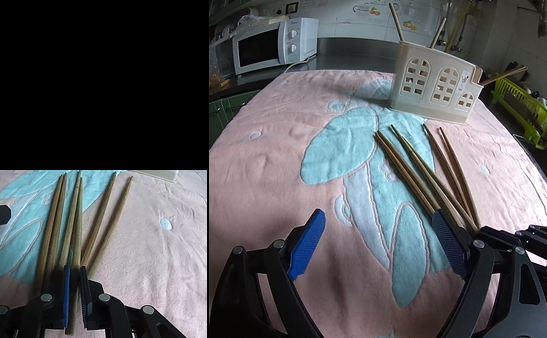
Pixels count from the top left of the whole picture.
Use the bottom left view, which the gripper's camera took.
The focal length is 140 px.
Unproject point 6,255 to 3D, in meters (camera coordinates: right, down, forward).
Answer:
(-0.111, 0.005, 0.141)

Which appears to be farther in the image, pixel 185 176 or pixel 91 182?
pixel 185 176

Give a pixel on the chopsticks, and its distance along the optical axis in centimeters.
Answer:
[78,225], 16.9 centimeters

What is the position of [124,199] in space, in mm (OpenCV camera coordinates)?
(33, -78, 199)

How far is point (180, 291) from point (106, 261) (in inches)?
3.51

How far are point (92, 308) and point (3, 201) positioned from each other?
22.8cm

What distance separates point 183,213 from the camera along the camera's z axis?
201 mm

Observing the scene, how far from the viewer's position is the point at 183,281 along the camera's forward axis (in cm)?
14.2

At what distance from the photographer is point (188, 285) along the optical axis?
0.140 meters

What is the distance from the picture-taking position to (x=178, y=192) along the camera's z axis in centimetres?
23.1

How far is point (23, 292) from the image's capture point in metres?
0.122

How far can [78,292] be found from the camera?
0.409ft

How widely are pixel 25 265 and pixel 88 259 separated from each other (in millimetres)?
69

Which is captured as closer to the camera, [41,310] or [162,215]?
[41,310]

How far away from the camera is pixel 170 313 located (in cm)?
12.4

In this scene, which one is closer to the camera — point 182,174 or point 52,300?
point 52,300

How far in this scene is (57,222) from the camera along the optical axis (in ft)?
0.560
